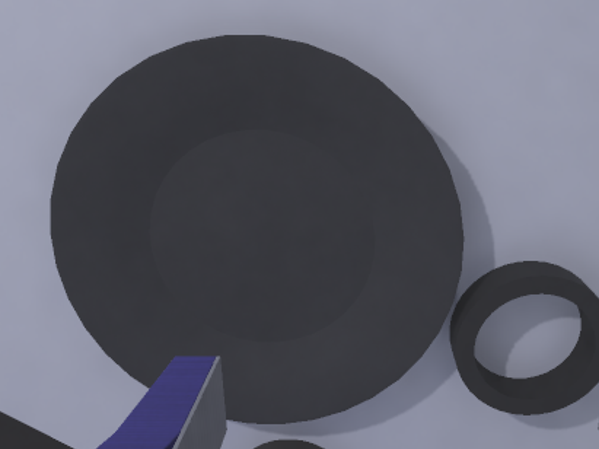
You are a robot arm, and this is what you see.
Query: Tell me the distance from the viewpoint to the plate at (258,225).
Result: About 34.2 centimeters.
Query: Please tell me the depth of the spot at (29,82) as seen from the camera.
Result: About 33.5 centimeters.
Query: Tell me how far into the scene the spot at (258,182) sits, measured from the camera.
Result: About 33.4 centimeters.
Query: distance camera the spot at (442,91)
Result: About 30.8 centimeters.
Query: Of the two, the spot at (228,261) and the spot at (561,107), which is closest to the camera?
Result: The spot at (561,107).
